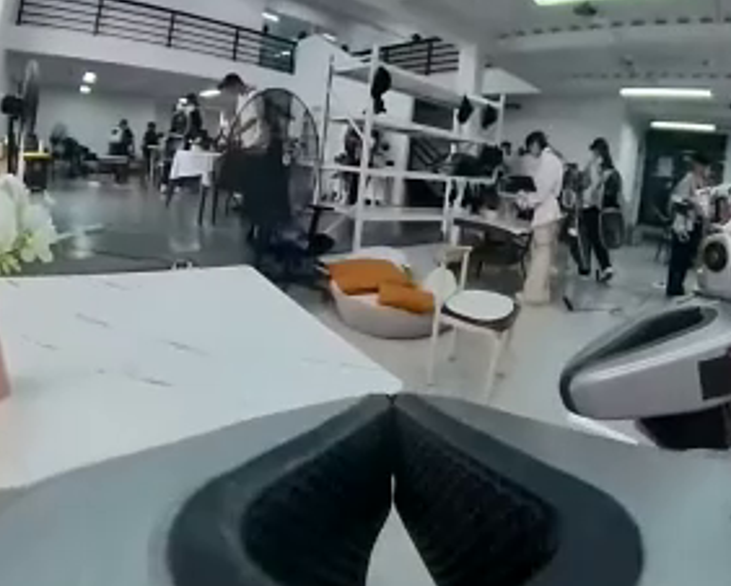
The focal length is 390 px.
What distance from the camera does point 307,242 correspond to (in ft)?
9.124

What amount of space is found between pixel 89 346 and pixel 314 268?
96.73 inches

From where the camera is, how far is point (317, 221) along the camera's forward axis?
10.035 feet

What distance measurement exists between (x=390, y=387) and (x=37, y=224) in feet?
1.780

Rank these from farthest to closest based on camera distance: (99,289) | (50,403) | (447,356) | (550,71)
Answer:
(550,71)
(447,356)
(99,289)
(50,403)

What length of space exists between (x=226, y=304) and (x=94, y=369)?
34.7 cm

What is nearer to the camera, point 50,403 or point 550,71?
point 50,403

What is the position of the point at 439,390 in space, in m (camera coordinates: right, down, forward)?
(0.374, 0.508, 2.021)

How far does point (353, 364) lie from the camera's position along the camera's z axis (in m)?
0.697

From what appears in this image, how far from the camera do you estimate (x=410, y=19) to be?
3.165 m

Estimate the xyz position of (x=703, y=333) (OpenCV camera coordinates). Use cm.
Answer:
(16.0, 2.7, 15.4)

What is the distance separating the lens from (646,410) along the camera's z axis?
16.3 cm

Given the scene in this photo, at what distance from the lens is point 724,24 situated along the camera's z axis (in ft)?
7.415

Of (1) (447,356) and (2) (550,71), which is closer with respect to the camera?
(1) (447,356)

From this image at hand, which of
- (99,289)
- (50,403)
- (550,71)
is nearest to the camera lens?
(50,403)

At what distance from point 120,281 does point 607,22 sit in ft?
14.993

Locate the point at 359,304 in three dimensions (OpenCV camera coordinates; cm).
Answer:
(-4.2, 7.7, 255.0)

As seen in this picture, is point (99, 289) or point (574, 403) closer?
point (574, 403)

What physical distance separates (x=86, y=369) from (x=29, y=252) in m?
0.237

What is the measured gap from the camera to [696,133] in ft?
12.116

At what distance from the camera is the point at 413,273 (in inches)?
118.97

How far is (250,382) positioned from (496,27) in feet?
15.128

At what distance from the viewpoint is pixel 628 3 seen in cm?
249.3
